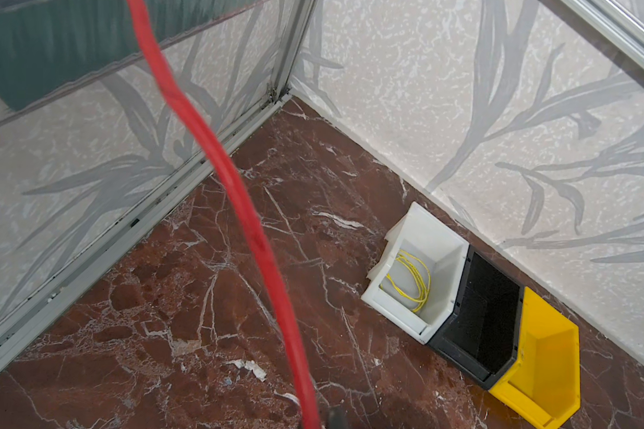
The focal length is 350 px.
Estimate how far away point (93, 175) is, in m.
0.43
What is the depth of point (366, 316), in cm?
55.9
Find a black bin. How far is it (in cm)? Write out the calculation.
Position in the image: (474, 340)
Edges: (462, 371), (505, 274)
Span in the image = sqrt((505 - 462)^2 + (371 - 274)^2) = 106 px
Real span ≈ 18.4 cm
Depth = focal length * real span / span in the image = 350 * 18.4 / 106 = 60.8 cm
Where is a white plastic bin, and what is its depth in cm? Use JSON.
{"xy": [418, 235], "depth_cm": 64.2}
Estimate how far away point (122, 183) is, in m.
0.49
